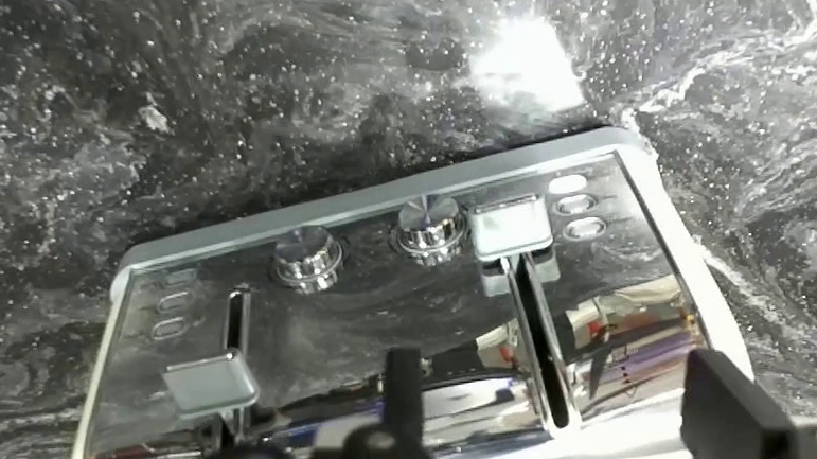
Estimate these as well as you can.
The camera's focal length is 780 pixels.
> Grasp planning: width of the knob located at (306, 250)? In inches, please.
1.2
